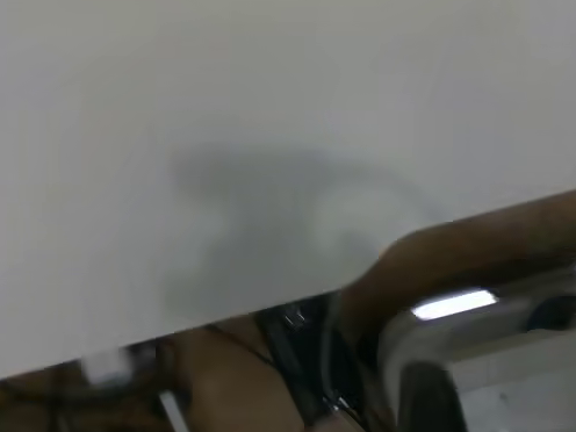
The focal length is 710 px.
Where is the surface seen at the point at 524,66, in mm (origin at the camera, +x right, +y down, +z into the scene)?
(151, -95, 458)

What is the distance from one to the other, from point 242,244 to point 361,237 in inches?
3.12

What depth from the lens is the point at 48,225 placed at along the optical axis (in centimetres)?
46.6

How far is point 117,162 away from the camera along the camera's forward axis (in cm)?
46.2

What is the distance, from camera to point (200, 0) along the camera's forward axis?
17.76 inches

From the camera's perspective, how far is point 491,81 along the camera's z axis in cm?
45.9

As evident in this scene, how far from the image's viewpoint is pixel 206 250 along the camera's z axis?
0.469 meters

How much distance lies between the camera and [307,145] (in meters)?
0.463

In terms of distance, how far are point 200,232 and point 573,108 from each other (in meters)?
0.255

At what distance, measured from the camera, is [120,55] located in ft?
1.491

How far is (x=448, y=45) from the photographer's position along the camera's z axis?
456 millimetres

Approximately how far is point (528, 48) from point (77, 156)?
0.969ft

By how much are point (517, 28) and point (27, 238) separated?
1.116ft

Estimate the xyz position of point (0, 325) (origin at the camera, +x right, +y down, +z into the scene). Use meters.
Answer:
(-0.187, 0.072, 0.473)

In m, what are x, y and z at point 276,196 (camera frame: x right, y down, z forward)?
(-0.007, -0.013, 0.466)

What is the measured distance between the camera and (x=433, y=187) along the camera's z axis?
0.467 metres

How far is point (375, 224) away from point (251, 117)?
0.350 feet

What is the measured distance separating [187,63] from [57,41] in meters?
0.080
